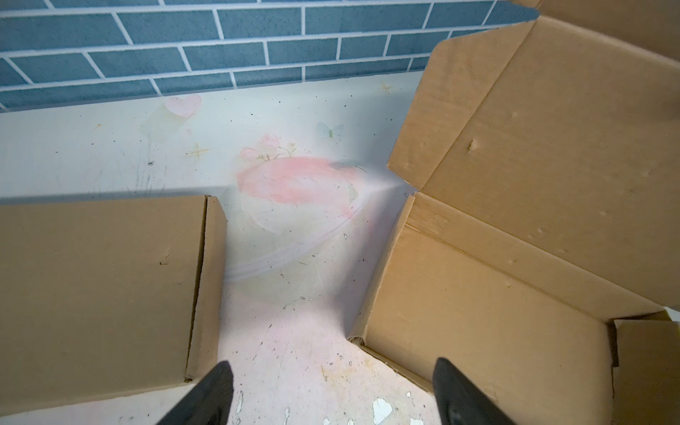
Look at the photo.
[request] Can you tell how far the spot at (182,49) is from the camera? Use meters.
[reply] 0.365 m
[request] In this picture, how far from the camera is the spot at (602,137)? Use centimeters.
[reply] 16.6 cm
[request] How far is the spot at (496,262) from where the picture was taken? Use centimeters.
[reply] 29.9 cm
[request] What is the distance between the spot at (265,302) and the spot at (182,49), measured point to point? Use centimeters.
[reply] 38.2 cm
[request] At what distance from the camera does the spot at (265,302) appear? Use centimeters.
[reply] 26.2 cm
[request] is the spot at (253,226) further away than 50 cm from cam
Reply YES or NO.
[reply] NO
